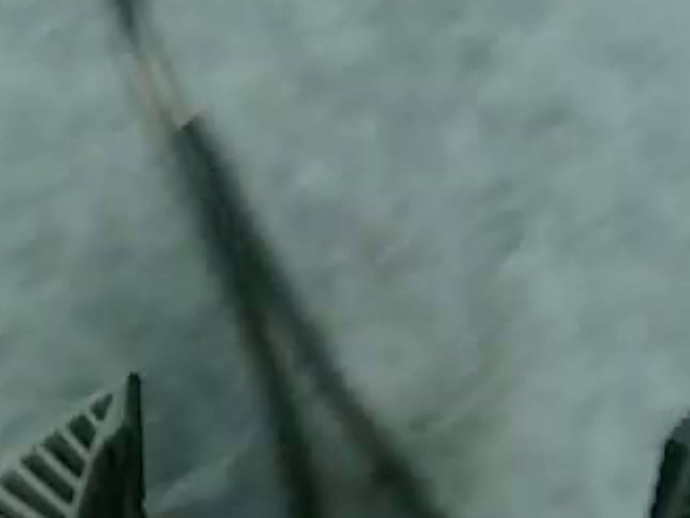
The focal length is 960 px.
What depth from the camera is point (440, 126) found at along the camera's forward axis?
23.3cm

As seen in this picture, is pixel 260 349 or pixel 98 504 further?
pixel 260 349

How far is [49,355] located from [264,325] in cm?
4.5

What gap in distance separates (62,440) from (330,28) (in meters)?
0.138

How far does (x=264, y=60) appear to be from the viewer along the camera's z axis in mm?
207

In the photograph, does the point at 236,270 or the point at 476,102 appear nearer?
the point at 236,270

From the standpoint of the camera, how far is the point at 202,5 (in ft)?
0.658

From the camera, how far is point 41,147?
174 mm

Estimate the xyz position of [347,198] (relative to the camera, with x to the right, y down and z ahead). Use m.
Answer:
(0.000, -0.013, 0.213)

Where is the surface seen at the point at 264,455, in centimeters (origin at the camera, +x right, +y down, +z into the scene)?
(-1.6, 3.8, 18.8)

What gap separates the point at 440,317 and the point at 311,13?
0.246 feet

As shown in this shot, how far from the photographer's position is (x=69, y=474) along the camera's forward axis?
10.1 cm

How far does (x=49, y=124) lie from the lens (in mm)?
176

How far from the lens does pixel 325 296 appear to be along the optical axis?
0.671ft

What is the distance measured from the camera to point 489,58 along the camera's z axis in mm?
248

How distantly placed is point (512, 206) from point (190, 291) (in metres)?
0.092

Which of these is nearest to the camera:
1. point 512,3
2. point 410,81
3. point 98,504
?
point 98,504

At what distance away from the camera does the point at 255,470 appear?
18.6cm

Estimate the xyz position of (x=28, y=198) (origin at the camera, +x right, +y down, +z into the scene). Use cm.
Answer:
(-5.8, -1.1, 17.1)

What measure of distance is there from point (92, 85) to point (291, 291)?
2.29 inches

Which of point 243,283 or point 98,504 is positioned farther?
point 243,283

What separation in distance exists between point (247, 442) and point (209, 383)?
0.046ft

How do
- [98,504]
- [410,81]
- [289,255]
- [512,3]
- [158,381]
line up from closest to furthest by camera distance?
[98,504] → [158,381] → [289,255] → [410,81] → [512,3]
